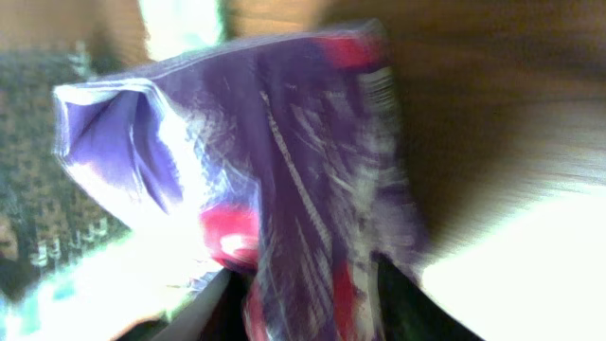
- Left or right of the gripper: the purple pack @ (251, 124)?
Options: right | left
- left
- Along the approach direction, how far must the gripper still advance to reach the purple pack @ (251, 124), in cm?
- 1.1 cm
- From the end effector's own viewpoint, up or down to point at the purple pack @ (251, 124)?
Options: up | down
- up
